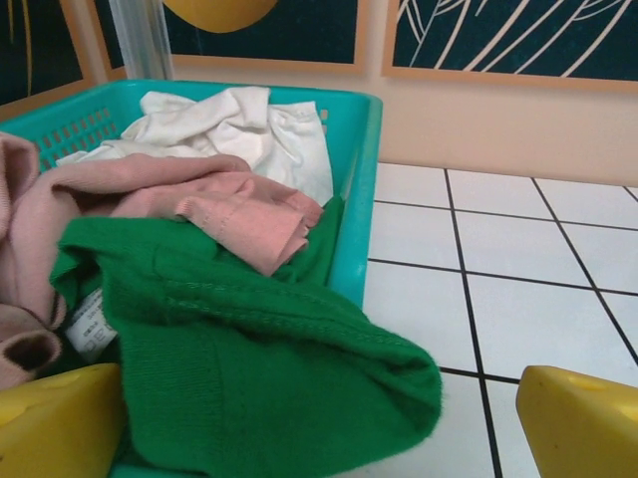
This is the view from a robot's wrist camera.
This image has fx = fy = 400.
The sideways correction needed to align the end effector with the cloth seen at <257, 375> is 14 millimeters left.
